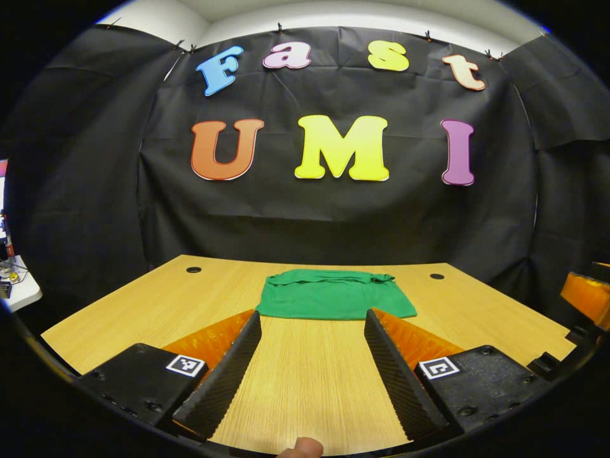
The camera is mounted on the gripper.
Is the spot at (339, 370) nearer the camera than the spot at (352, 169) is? Yep.
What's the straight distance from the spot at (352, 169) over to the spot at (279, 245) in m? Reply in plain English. The real-world distance between the spot at (352, 169) and the spot at (279, 245) is approximately 0.376 meters.
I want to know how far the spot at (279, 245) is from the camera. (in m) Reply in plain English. The range from the camera to the spot at (279, 245) is 0.664 meters.
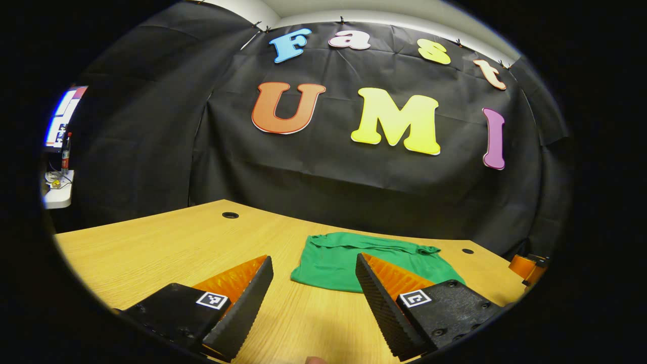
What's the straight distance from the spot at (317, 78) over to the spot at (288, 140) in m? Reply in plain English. The real-world distance between the spot at (317, 78) and the spot at (288, 140) is approximately 0.343 meters.
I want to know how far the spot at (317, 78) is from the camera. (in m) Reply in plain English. The range from the camera to the spot at (317, 78) is 0.540 meters.
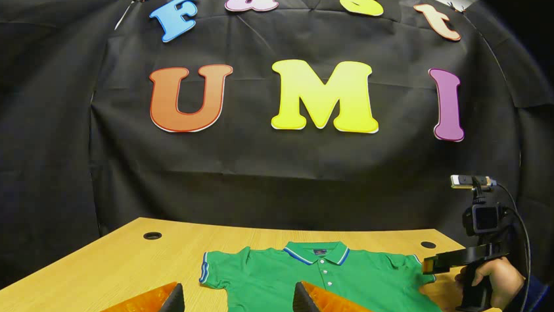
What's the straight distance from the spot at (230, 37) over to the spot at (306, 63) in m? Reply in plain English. The real-world distance between the spot at (230, 37) and the spot at (306, 63) is approximately 0.284 meters.
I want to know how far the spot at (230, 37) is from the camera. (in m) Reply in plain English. The range from the camera to the spot at (230, 37) is 0.621 meters.
